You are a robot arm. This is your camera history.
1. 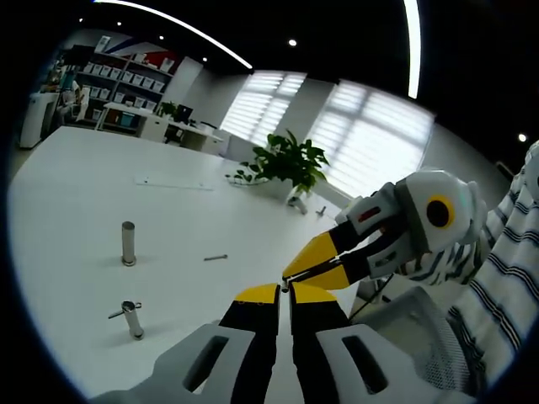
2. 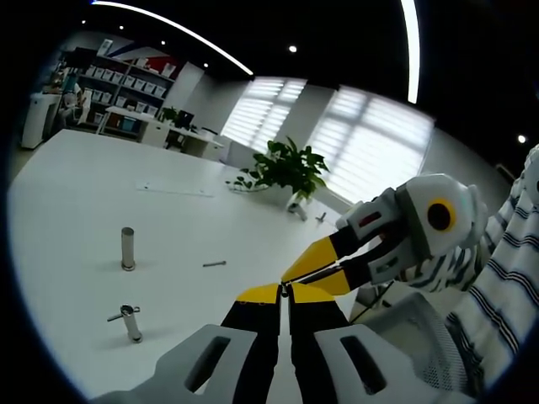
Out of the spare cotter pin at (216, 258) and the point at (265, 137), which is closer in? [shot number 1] the spare cotter pin at (216, 258)
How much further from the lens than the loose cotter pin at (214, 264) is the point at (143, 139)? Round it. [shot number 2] around 165 centimeters
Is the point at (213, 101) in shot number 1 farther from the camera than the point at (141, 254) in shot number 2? yes
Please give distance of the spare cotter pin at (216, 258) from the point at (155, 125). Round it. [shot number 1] around 277 centimeters
